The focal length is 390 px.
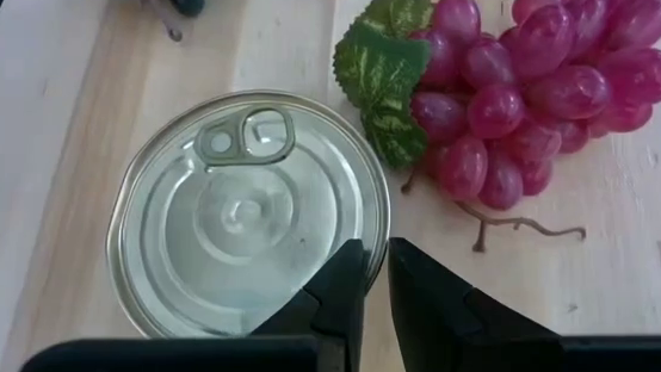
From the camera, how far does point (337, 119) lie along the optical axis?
0.127 metres

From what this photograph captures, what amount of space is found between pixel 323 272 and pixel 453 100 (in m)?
0.081

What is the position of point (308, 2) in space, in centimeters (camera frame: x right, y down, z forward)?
(-1.1, -9.3, 20.1)

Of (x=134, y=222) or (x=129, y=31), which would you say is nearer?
(x=134, y=222)

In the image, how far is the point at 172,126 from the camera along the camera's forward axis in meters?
0.131

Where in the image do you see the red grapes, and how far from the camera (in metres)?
(539, 78), 0.122 metres

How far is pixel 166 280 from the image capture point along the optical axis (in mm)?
117

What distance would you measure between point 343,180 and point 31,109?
0.172m

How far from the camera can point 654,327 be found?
0.131 meters

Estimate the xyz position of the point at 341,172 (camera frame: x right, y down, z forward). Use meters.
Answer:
(0.004, -0.004, 0.122)

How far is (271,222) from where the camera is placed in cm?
12.0

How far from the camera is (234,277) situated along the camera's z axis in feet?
0.380

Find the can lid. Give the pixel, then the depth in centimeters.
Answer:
(251, 209), 12.2 centimeters

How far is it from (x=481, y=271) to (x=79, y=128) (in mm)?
191

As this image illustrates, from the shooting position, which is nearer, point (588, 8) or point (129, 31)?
point (588, 8)

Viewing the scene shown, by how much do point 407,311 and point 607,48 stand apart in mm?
111

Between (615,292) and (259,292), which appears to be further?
(615,292)

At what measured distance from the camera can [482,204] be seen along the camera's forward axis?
0.499 ft

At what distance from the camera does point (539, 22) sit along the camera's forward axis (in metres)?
0.118
